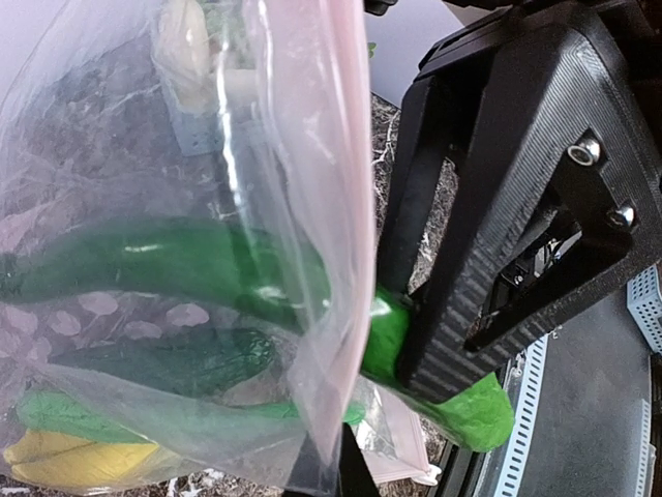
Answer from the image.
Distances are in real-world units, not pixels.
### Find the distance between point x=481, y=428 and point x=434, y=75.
I get 105 millimetres.

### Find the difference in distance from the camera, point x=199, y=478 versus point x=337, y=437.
That's about 160 millimetres.

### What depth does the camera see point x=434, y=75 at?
Depth: 89 millimetres.

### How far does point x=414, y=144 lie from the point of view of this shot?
It's roughly 91 millimetres from the lens.

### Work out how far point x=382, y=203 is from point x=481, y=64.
Roughly 387 millimetres in a straight line.

